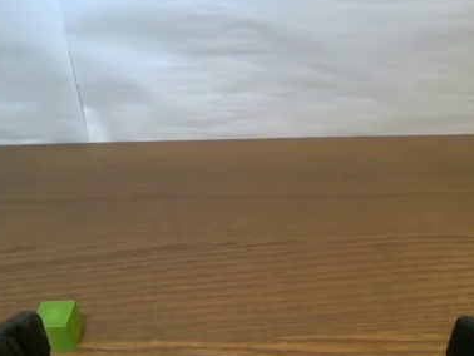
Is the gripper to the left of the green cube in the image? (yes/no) no
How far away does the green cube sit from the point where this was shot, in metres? 0.304 metres
